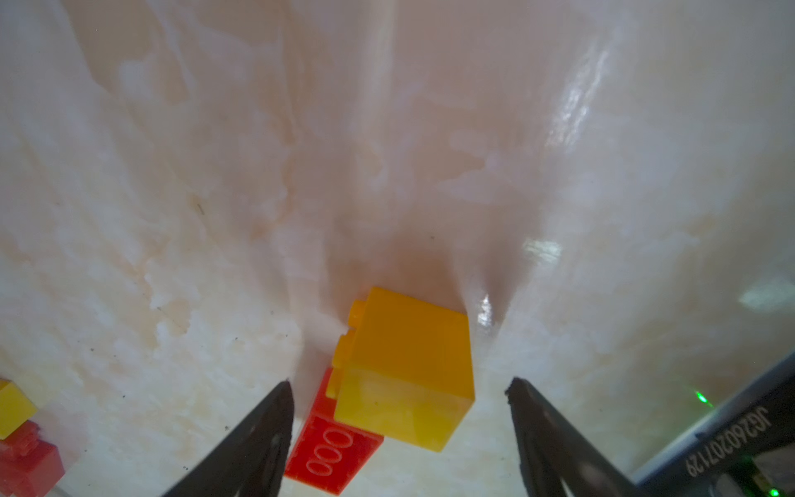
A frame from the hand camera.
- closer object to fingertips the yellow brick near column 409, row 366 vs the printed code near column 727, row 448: The yellow brick
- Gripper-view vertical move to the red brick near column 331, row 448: Down
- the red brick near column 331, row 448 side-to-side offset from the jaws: Left by 3.0 cm
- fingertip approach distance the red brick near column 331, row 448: 0.9 cm
